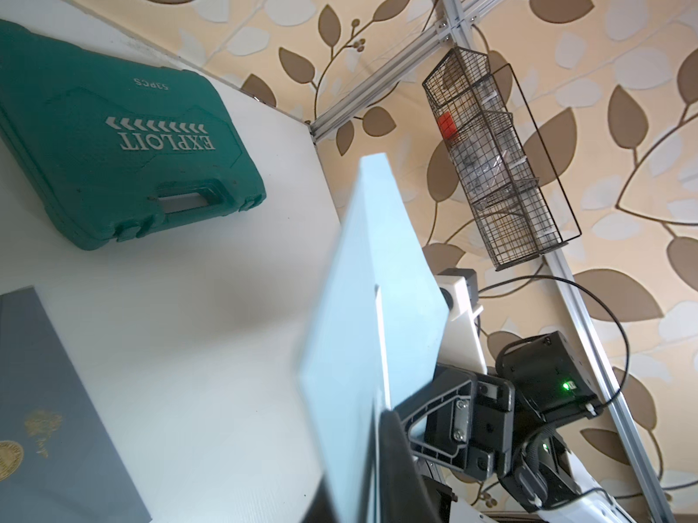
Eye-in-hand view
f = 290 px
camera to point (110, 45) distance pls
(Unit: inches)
16.7 in
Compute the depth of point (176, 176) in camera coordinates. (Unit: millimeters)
362 mm
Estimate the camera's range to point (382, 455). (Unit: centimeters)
7.6 cm
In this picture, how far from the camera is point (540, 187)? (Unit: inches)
22.0 in
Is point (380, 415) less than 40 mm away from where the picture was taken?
Nope
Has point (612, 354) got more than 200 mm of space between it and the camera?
Yep
